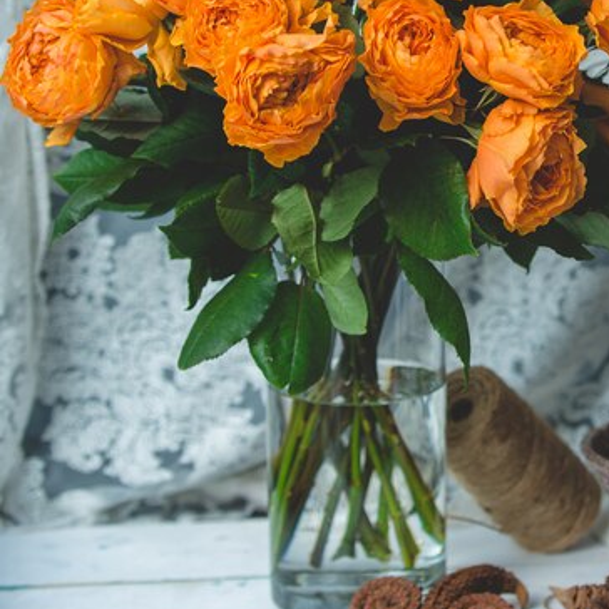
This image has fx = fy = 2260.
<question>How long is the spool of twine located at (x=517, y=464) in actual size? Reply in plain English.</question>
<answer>Lengthwise, the spool of twine located at (x=517, y=464) comes in at around 0.5 feet.</answer>
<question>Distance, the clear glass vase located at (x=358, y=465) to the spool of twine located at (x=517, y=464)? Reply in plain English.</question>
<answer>A straight line from the clear glass vase located at (x=358, y=465) to the spool of twine located at (x=517, y=464) would be 0.5 feet long.</answer>
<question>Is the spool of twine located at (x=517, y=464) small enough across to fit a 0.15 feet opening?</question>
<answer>nope</answer>
